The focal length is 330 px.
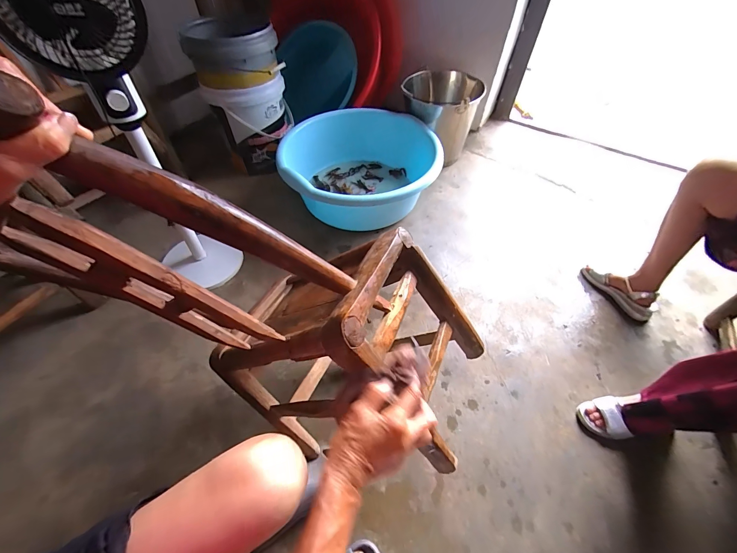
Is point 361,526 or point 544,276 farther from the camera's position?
point 544,276

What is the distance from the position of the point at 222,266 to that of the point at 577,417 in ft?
3.548

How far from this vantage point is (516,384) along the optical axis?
86.6 centimetres

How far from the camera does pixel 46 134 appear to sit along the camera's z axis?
0.231m

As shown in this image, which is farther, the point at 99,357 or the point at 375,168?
the point at 375,168

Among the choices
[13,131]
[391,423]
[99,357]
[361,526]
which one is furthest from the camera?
[99,357]

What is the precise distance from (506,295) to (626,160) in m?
0.957

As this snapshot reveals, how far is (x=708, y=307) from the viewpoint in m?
1.005

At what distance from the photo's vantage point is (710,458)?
74.9 centimetres

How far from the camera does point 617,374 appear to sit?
0.883 meters

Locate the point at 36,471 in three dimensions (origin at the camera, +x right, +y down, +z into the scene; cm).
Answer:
(-70.5, 41.5, 70.1)

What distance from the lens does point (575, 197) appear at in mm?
1300

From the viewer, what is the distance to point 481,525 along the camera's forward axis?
675 mm

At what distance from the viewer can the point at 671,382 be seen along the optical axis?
69.8cm

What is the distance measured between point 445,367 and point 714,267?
1023 mm

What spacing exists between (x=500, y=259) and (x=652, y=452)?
24.57 inches

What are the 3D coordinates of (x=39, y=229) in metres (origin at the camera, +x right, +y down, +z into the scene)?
(-0.318, -0.045, 0.319)

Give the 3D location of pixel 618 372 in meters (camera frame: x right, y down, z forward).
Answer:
(0.671, 0.257, 0.888)

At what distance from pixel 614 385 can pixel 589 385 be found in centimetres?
7.1

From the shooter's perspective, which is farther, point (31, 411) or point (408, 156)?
point (408, 156)

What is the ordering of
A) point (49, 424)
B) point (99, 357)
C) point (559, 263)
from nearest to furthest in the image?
point (49, 424) < point (99, 357) < point (559, 263)

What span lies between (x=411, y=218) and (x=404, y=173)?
260mm

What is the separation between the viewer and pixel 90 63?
1.897 feet
